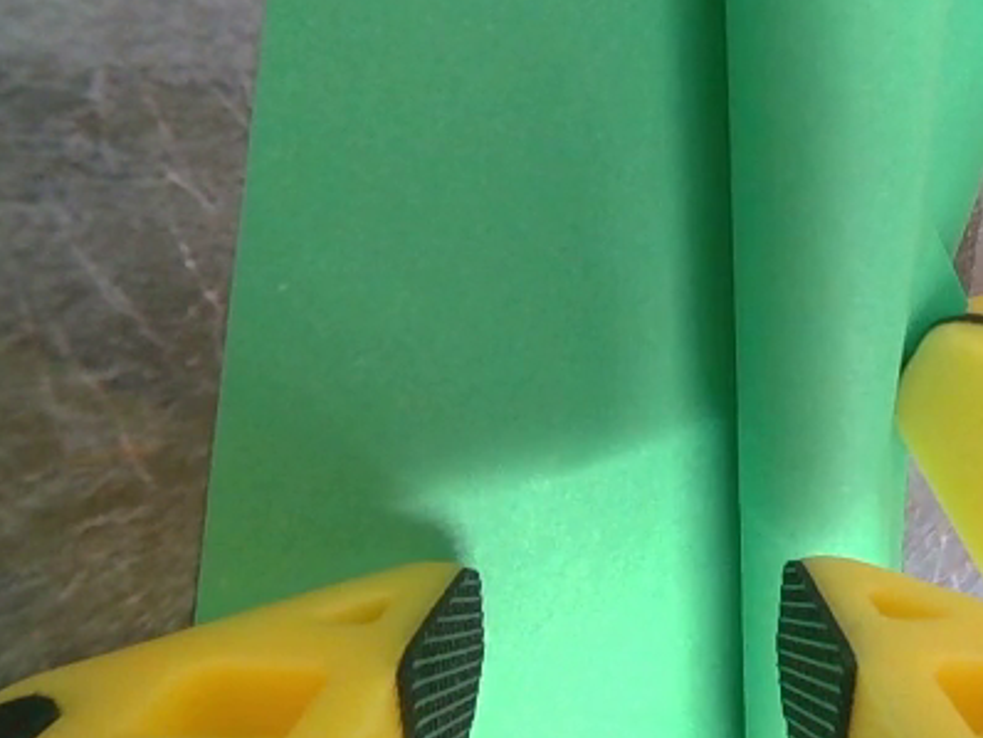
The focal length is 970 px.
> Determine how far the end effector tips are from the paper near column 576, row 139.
4.5 centimetres
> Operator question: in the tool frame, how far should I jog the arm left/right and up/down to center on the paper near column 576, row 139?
0.4 centimetres to the left / 4.5 centimetres up
